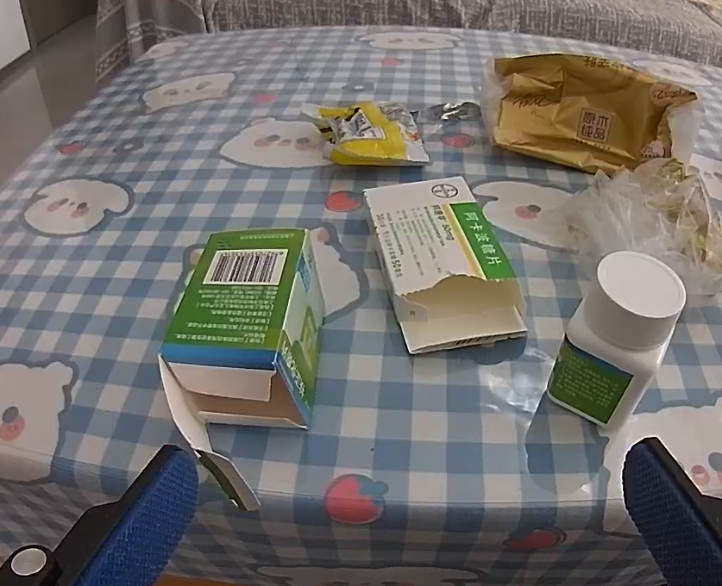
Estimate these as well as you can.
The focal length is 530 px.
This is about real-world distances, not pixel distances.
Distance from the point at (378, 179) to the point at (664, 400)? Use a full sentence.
The straight-line distance between the point at (664, 400) and the point at (378, 179) is 0.227 m.

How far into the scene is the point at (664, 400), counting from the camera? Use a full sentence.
From the viewpoint of this photo, the point at (664, 400) is 0.217 m away.

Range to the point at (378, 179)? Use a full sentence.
The distance from the camera to the point at (378, 179) is 0.353 m.

